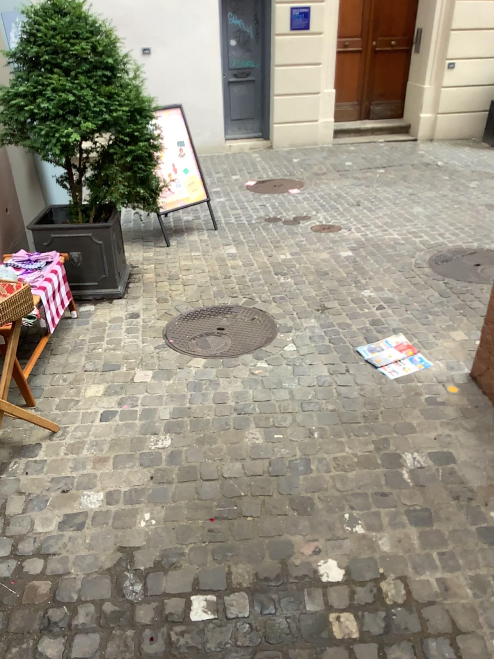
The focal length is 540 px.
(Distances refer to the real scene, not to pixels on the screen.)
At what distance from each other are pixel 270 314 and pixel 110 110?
164cm

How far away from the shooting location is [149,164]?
3.66m

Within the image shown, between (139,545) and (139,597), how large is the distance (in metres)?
0.21

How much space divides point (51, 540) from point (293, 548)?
35.5 inches

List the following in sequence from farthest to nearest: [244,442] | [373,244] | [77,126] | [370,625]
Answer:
1. [373,244]
2. [77,126]
3. [244,442]
4. [370,625]

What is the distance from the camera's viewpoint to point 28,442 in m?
2.51

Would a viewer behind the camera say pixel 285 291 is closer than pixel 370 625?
No

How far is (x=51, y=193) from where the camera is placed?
4.58 meters

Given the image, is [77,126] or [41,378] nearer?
[41,378]

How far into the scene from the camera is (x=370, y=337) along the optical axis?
10.7ft

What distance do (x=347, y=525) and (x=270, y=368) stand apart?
1.10 metres

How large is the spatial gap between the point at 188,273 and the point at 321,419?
6.68 feet

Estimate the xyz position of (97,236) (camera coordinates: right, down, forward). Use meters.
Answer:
(-1.01, -0.58, 3.71)

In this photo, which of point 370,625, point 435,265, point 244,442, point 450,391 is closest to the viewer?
point 370,625

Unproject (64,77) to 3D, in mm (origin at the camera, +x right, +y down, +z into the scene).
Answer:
(-1097, -1480, 3291)

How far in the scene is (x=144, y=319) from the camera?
358 cm

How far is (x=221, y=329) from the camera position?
3.42 meters

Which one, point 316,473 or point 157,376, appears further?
point 157,376

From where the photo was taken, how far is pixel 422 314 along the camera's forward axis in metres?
3.51

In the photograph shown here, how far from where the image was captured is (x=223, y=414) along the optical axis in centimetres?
266

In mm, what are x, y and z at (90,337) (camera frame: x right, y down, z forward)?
(-965, 92, 3371)

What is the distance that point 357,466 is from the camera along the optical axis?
234 cm

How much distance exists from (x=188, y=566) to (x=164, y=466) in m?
0.52
